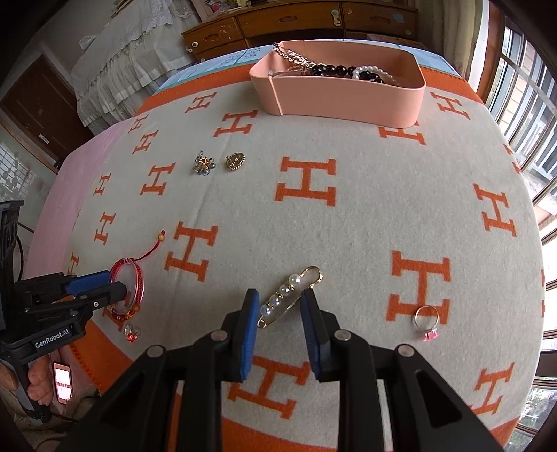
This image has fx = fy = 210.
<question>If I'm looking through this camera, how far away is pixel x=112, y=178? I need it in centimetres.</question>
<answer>25.6</answer>
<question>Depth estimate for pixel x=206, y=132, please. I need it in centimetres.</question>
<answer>22.0</answer>
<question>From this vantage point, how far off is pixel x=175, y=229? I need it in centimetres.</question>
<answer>17.6</answer>
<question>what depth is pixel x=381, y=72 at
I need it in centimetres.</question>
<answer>17.6</answer>
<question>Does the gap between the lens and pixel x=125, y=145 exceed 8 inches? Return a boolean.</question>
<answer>true</answer>
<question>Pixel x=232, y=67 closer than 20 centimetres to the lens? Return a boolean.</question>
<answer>false</answer>
